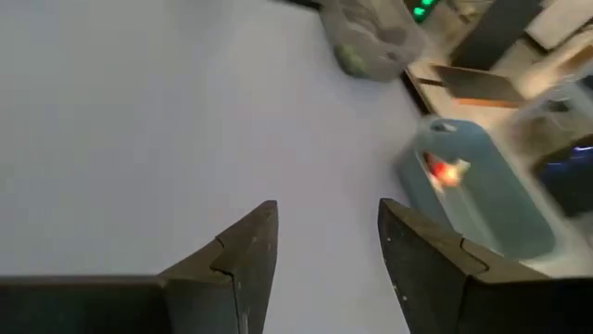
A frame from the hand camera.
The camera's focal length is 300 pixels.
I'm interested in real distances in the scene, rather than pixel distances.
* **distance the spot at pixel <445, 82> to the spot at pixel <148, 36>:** 3.385 m
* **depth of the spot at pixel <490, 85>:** 3.655 m
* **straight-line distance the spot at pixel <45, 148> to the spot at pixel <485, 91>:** 4.166 m
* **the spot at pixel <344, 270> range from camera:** 0.320 m
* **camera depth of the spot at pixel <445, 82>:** 3.166 m
